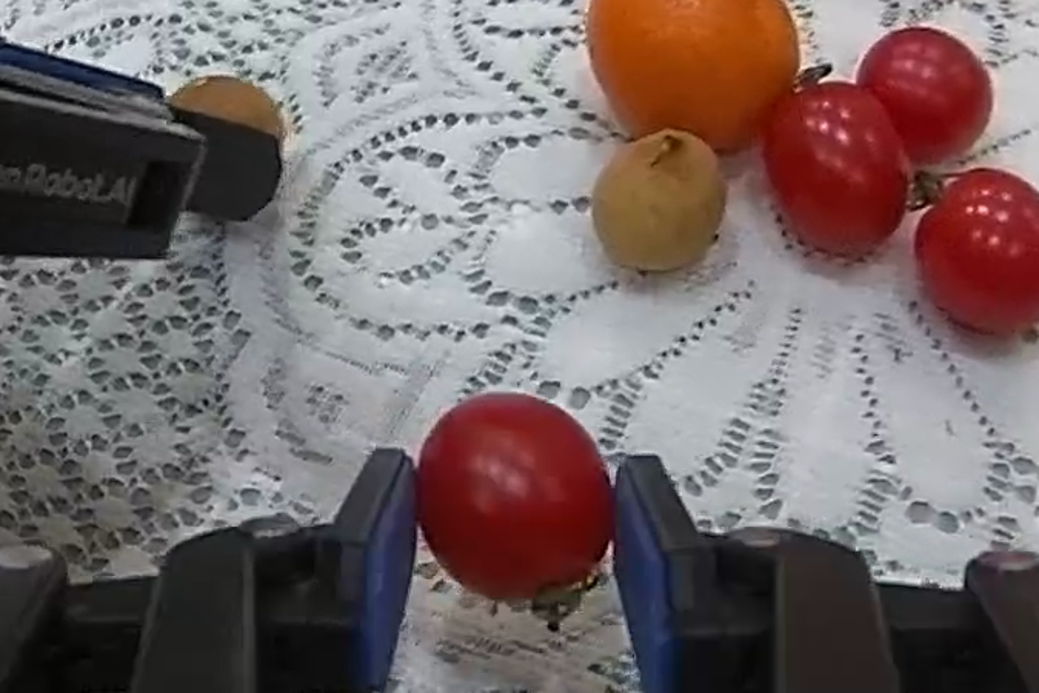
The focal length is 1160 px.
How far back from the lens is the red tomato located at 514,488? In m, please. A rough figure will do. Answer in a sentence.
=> In camera coordinates, the red tomato located at 514,488 has a depth of 0.14 metres.
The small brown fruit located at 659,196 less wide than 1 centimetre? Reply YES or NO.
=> NO.
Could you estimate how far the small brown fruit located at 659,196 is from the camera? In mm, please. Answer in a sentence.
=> Looking through the camera, the small brown fruit located at 659,196 is about 217 millimetres away.
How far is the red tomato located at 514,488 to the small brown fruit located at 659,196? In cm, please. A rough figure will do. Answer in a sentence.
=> The 3D distance between the red tomato located at 514,488 and the small brown fruit located at 659,196 comes to 9 centimetres.
